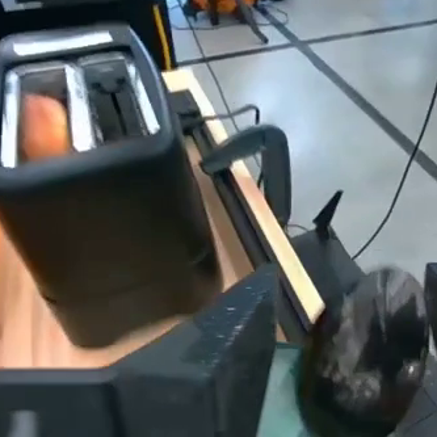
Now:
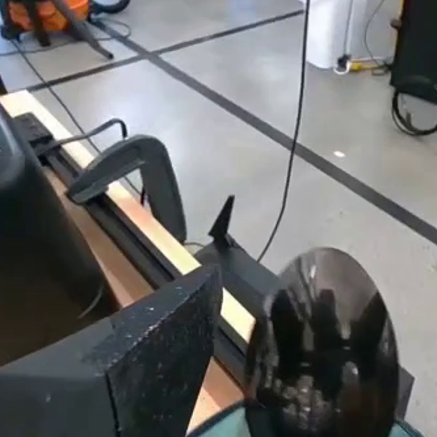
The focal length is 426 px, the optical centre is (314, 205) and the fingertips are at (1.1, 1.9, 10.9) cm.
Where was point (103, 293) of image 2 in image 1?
[208, 251]
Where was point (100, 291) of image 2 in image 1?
[206, 249]
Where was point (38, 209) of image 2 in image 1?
[174, 176]
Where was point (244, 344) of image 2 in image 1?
[308, 322]
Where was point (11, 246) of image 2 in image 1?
[150, 199]
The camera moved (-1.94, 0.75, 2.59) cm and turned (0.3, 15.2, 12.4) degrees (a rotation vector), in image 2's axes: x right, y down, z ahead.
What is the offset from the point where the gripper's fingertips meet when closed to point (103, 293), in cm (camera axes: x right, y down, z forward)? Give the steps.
In image 1: (208, 251)
Lens distortion: small, but the point shifts too little to triangulate reliably
Estimated depth ≈ 26.3 cm
Right of the camera ≈ -13.2 cm
Down from the camera ≈ 5.5 cm
From the fingertips = (right, down, depth) - fingertips = (-13.2, 5.5, 26.3) - (1.1, 1.9, 10.9) = (-14.3, 3.6, 15.4) cm
Between the fingers? no
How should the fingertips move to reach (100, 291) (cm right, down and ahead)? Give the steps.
In image 1: (206, 249)
Lens distortion: small, but the point shifts too little to triangulate reliably
Estimated depth ≈ 25.9 cm
Right of the camera = (x - centre x) · depth / focal length = (100 - 314) · 25.9 / 426 = -13.0 cm
Down from the camera = (y - centre y) · depth / focal length = (291 - 205) · 25.9 / 426 = 5.2 cm
From the fingertips = (right, down, depth) - fingertips = (-13.0, 5.2, 25.9) - (1.1, 1.9, 10.9) = (-14.1, 3.3, 15.0) cm
Between the fingers? no
